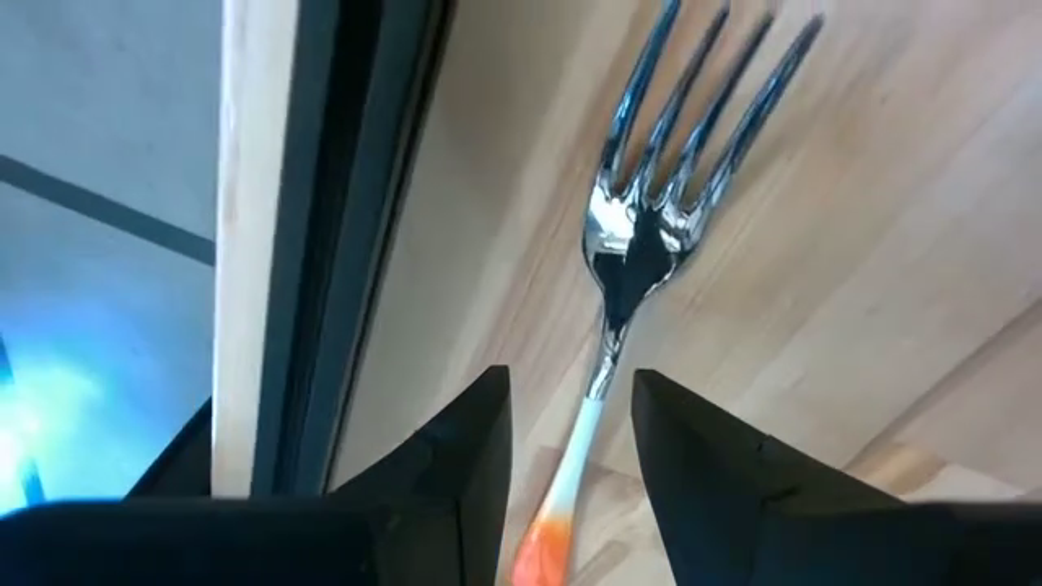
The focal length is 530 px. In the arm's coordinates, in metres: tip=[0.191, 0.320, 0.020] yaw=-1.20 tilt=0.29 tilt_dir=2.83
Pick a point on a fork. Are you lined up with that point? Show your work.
Fork: at (645, 230)
Going straight down, the gripper lands at: (585, 320)
Error right in the picture ≈ 0.011 m
Error up in the picture ≈ 0.026 m
Picture right, in the arm's axes = (cos(yaw), sin(yaw)) = (cos(-1.20), sin(-1.20)) = (0.362, -0.932)
Picture up, in the arm's axes = (-sin(yaw), cos(yaw)) = (0.932, 0.362)
Move = error right × picture right + error up × picture up = 0.011 × (0.362, -0.932) + 0.026 × (0.932, 0.362) = (0.028, -0.001) m
Target = tip + move = (0.191, 0.320) + (0.028, -0.001) = (0.219, 0.319) m
Distance to move = √(0.028² + (-0.001)²) = 0.028 m
Lined up (within 0.02 m)? 0.028 ≥ 0.02, so no
